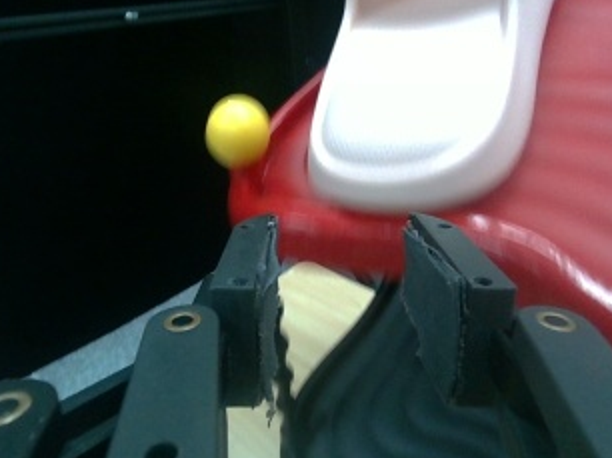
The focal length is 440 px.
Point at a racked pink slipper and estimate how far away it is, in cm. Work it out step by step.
Location: (423, 95)
Opposite edges: (326, 70), (532, 112)
Size in the image = sqrt((532 - 326)**2 + (112 - 70)**2) = 210 px
Actual size ~ 9.4 cm
Distance from the camera = focal length * actual size / size in the image = 440 * 9.4 / 210 = 19.7 cm
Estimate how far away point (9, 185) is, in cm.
101.3
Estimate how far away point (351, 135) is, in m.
0.187
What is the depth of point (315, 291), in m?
0.643
